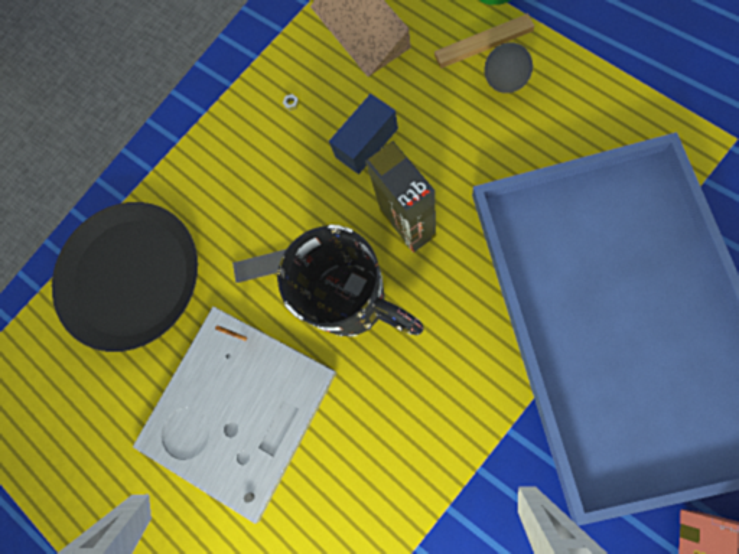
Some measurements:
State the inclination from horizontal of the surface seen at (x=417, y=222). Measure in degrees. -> 90
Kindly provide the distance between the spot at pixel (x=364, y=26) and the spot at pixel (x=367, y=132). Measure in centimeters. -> 12.6
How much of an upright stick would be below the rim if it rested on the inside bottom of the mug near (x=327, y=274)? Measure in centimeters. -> 8.8
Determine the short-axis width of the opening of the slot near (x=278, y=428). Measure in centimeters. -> 1.5
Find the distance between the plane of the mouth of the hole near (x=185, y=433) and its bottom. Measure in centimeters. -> 0.4
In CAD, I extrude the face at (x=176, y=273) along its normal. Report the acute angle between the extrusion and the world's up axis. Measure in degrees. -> 0
